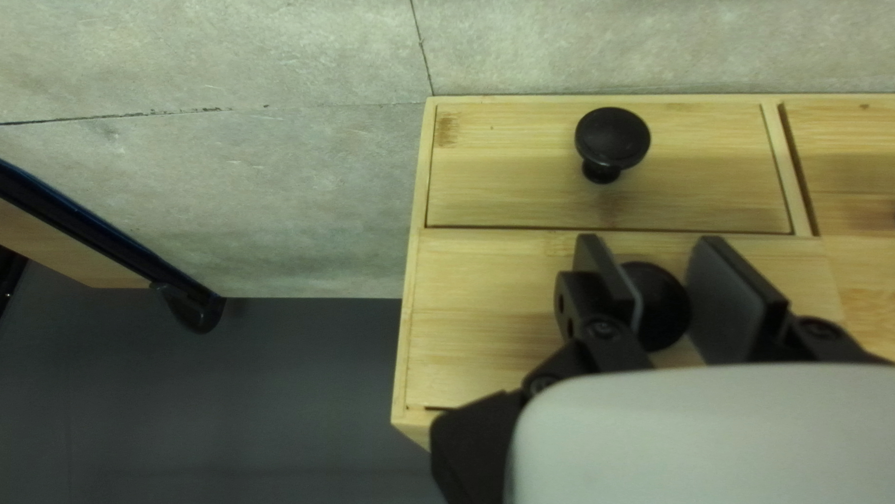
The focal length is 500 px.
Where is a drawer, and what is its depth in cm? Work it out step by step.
Position in the image: (508, 182)
Edges: (431, 160), (776, 166)
Apparent span = √((776 − 431)² + (166 − 160)²) = 345 px
True span ≈ 15.4 cm
Depth = focal length × true span ÷ apparent span = 500 × 15.4 ÷ 345 = 22.3 cm
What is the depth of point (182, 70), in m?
0.255
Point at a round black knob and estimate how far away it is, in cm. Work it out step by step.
Position in the image: (610, 132)
Edges: (578, 152), (649, 133)
Apparent span = √((649 − 578)² + (152 − 133)²) = 73 px
True span ≈ 2.9 cm
Depth = focal length × true span ÷ apparent span = 500 × 2.9 ÷ 73 = 19.9 cm
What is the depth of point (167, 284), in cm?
50.3
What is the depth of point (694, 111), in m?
0.235
